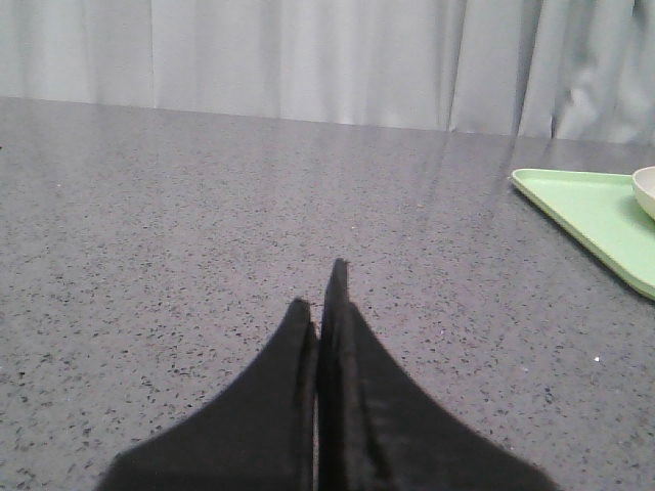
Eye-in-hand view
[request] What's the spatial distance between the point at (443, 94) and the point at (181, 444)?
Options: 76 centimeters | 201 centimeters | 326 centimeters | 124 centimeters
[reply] 76 centimeters
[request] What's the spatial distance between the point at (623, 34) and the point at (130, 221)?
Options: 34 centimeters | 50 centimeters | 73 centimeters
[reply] 73 centimeters
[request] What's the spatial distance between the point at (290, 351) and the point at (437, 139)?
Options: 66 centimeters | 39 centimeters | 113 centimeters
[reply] 66 centimeters
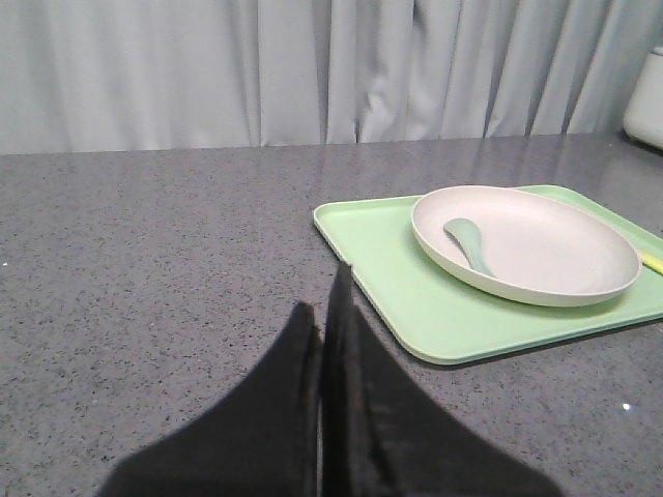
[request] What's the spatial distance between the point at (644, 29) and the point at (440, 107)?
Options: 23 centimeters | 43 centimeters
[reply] 43 centimeters
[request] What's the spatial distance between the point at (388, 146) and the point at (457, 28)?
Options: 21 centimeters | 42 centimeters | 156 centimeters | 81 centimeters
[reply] 21 centimeters
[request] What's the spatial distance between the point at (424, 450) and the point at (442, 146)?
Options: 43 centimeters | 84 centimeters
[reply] 84 centimeters
